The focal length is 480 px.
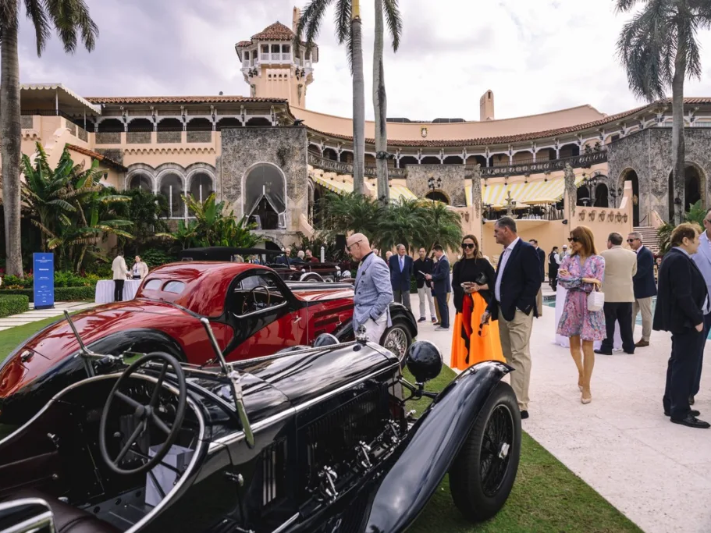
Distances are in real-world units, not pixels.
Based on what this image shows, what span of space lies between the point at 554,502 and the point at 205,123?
32.1 meters

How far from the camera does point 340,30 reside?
18.8 m

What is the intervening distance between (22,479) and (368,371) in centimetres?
199

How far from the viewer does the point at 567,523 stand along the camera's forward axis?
302 cm

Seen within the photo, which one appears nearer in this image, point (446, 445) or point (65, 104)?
point (446, 445)

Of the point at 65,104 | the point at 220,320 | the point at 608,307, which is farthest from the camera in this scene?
the point at 65,104

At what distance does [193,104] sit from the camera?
29.4 meters

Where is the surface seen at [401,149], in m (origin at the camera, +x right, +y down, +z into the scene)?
(4.02, -10.24, 41.78)

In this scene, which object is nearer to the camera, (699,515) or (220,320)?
(699,515)

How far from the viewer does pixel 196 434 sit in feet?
7.04

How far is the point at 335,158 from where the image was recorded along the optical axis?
39510 mm

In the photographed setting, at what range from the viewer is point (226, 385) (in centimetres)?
234

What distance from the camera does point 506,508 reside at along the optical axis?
3.24 metres

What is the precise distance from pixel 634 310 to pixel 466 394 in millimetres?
6992

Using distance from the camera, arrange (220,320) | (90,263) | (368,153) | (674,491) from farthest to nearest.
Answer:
(368,153)
(90,263)
(220,320)
(674,491)

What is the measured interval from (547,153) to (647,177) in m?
13.2

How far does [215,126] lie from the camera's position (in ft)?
97.4

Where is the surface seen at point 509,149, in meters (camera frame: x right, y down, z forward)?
(13.53, -10.31, 42.19)

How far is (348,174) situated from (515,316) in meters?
29.8

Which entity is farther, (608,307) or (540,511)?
(608,307)

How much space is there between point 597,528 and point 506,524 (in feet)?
1.76

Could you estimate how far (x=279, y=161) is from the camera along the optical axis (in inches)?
1025

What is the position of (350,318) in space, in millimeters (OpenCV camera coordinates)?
(-71, 780, 7246)
